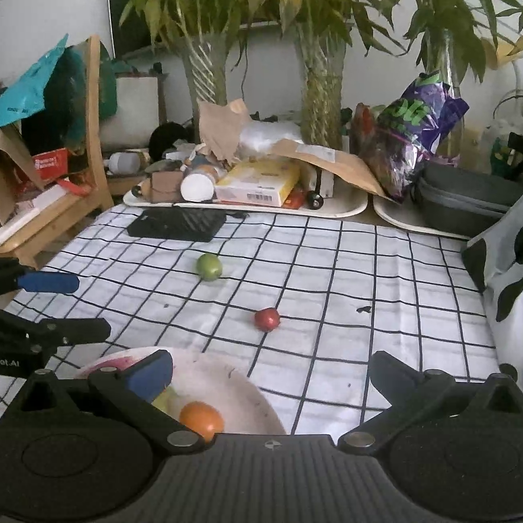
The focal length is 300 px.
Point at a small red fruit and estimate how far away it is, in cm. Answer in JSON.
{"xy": [268, 318], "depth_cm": 26.0}
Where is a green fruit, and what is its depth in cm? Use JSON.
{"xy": [210, 266], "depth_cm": 31.4}
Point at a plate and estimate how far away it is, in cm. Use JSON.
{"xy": [200, 376], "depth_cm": 20.9}
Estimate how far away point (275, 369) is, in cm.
23.5
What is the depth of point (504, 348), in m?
0.211
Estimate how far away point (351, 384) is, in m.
0.218
